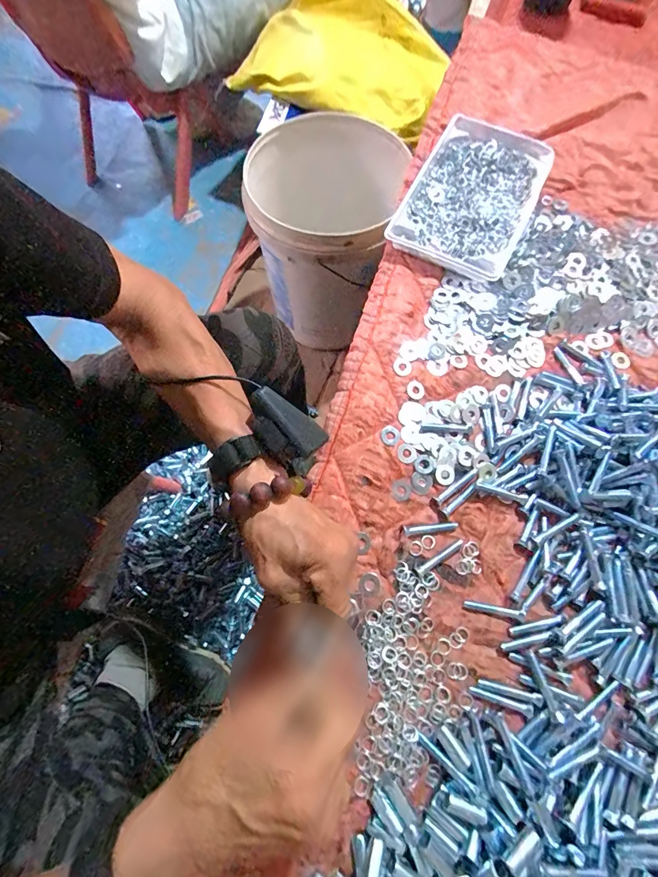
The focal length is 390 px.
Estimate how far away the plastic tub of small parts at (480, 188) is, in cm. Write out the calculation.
Edge pixels: (500, 127), (439, 267)
Actual size ≈ 20.0 cm
Size in pixels = √((500 − 439)² + (267 − 127)²) = 153 px
Depth = focal length × actual size / size in pixels = 390 × 20.0 / 153 = 51.0 cm
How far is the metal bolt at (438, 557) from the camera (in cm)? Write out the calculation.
Edge pixels: (417, 573), (463, 542)
Actual size ≈ 5.6 cm
Size in pixels = √((463 − 417)² + (573 − 542)²) = 55 px
Depth = focal length × actual size / size in pixels = 390 × 5.6 / 55 = 39.7 cm
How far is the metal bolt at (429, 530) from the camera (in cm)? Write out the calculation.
Edge pixels: (401, 531), (457, 527)
Actual size ≈ 5.8 cm
Size in pixels = √((457 − 401)² + (531 − 527)²) = 56 px
Depth = focal length × actual size / size in pixels = 390 × 5.8 / 56 = 40.4 cm
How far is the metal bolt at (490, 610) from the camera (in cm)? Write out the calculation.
Edge pixels: (462, 605), (524, 617)
Actual size ≈ 6.2 cm
Size in pixels = √((524 − 462)² + (617 − 605)²) = 63 px
Depth = focal length × actual size / size in pixels = 390 × 6.2 / 63 = 38.4 cm
